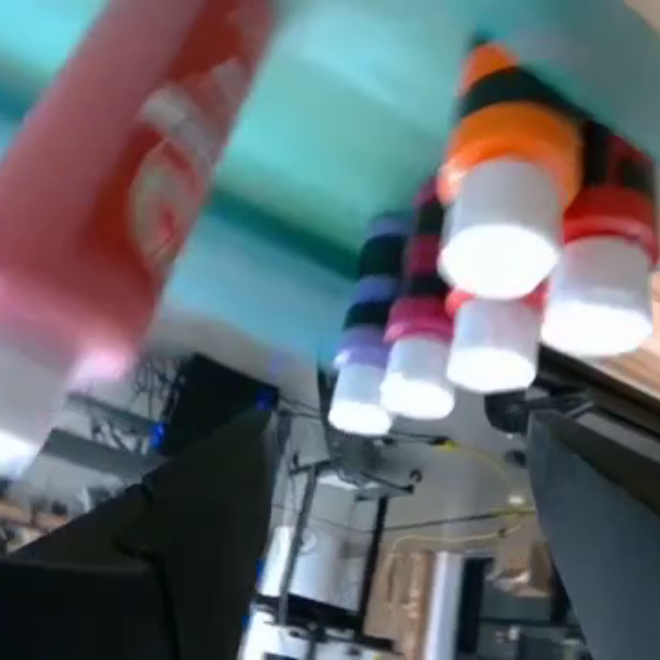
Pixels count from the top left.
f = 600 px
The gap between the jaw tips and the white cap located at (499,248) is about 56 mm.
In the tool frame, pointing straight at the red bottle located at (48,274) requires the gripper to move up.
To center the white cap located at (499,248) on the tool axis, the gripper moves 22 mm right and 26 mm up.
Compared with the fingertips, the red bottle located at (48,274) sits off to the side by 79 mm left.
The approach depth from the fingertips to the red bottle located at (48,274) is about 29 mm.
